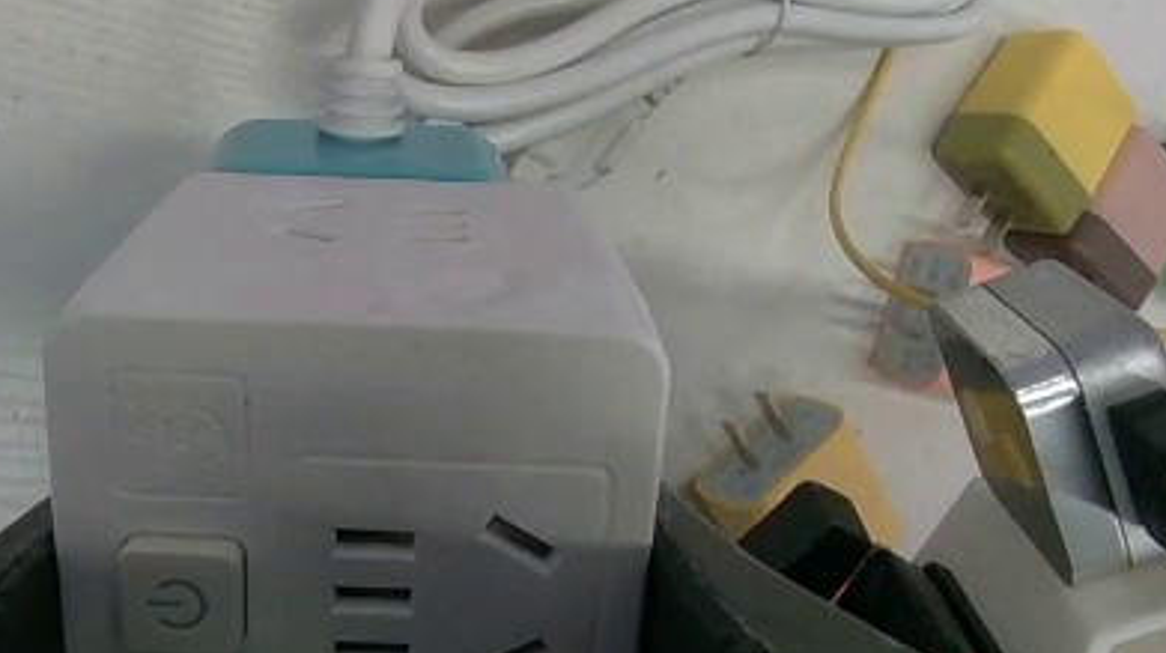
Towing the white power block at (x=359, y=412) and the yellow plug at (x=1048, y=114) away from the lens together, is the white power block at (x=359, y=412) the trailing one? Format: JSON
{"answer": "yes"}
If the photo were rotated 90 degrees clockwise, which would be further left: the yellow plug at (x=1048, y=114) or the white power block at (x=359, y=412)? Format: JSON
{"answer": "the white power block"}
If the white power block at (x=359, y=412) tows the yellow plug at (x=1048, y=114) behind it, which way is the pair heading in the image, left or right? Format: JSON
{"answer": "left"}
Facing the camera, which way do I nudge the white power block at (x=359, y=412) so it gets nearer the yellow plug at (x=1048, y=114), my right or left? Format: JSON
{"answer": "left"}
